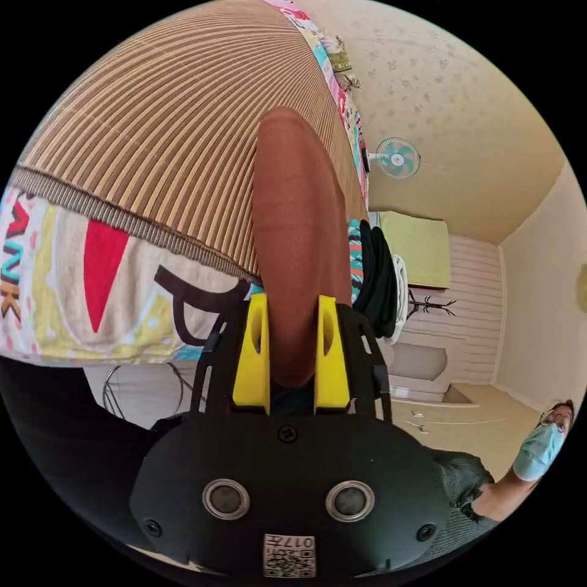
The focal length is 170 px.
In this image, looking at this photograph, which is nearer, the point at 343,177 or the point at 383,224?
the point at 343,177

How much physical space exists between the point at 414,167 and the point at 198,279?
190.2cm

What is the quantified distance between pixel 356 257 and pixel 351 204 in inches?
13.39

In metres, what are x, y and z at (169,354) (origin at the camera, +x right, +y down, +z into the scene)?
(-0.123, 0.054, 0.135)

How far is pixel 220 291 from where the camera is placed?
0.526 feet

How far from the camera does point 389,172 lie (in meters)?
1.235

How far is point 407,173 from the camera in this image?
3.765 ft

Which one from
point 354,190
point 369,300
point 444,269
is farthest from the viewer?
point 444,269

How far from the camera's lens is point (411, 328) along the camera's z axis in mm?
2258

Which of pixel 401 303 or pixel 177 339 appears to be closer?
pixel 177 339

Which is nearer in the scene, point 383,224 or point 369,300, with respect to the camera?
point 369,300

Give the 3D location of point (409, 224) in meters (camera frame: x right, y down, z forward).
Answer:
(1.722, -1.150, 2.125)

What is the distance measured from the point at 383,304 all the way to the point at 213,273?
639 mm

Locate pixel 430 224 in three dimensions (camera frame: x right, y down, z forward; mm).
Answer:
(2104, -1172, 2035)

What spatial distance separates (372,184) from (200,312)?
251.4 cm

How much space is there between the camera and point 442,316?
2.100 m

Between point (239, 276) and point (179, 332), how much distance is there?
0.276 ft

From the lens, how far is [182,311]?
0.130 m

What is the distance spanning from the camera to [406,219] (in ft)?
7.011

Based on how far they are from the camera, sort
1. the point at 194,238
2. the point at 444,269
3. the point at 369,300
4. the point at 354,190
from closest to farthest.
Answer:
the point at 194,238 < the point at 369,300 < the point at 354,190 < the point at 444,269

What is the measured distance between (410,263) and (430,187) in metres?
1.108

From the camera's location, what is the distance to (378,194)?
1.977m

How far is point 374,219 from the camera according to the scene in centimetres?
226.2
